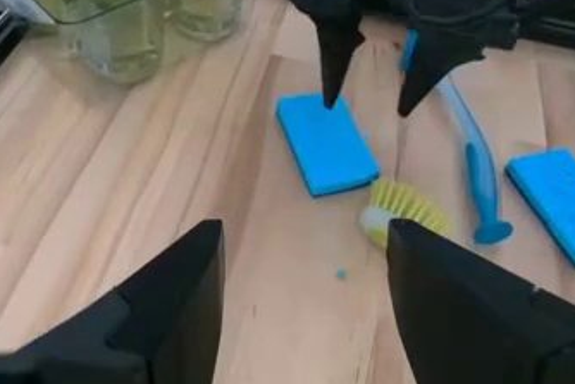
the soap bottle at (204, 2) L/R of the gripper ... left
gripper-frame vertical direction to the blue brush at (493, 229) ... down
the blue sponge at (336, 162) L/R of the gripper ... right
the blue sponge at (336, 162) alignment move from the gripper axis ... right: 5 cm / down: 11 cm
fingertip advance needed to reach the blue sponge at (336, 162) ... 34 cm
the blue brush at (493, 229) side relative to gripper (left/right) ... right
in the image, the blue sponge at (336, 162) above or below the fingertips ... above
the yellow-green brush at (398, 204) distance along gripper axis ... 29 cm
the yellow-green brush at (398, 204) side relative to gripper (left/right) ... right
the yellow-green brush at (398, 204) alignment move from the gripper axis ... right: 10 cm / down: 13 cm
